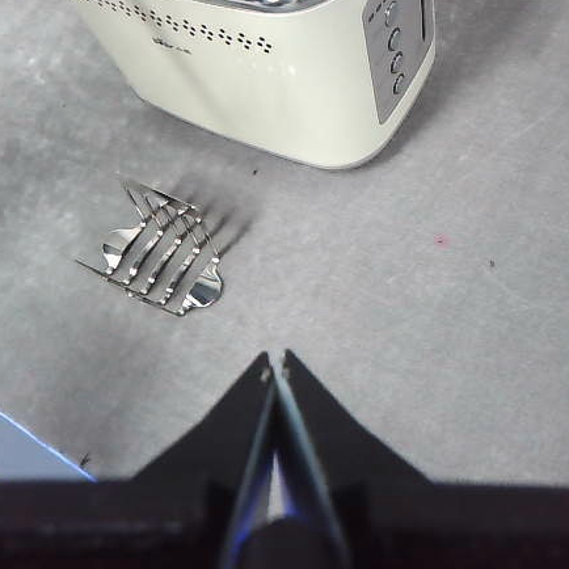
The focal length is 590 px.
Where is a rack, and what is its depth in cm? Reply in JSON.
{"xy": [160, 261], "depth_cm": 46.2}
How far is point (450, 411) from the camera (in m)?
0.367
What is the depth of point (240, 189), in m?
0.473
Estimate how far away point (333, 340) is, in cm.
40.4
